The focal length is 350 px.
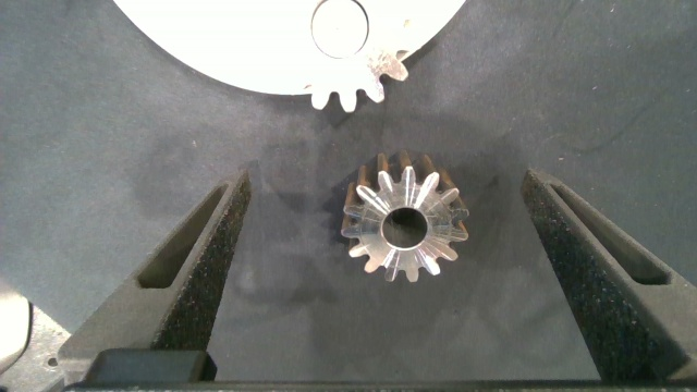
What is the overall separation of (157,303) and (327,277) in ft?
0.29

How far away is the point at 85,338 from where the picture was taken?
0.216ft

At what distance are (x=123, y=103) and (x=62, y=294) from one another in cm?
10.1

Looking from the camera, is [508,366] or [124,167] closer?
[124,167]

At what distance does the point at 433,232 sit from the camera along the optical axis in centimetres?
11.7

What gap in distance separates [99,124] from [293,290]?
102 millimetres

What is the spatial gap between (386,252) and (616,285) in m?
0.06

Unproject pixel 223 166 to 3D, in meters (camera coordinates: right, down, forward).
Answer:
(-0.051, -0.012, 0.139)

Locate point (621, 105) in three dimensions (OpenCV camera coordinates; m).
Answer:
(0.095, -0.033, 0.124)

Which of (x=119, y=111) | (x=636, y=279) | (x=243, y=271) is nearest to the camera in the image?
(x=636, y=279)

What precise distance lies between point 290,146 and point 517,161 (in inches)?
3.40

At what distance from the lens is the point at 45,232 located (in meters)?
0.15

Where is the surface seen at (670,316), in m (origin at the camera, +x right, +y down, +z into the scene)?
(0.062, 0.023, 0.068)

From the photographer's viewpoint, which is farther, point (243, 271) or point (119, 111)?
point (243, 271)

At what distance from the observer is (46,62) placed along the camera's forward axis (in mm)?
129

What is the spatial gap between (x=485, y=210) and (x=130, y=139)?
0.468 ft

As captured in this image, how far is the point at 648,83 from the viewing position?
0.12 metres

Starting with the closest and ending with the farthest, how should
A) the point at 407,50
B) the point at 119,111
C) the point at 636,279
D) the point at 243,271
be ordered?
the point at 636,279 < the point at 407,50 < the point at 119,111 < the point at 243,271

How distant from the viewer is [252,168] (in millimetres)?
139

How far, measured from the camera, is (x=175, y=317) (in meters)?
0.07

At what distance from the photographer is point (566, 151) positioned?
131 millimetres

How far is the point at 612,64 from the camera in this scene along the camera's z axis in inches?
4.72

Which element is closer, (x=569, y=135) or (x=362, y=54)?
(x=362, y=54)
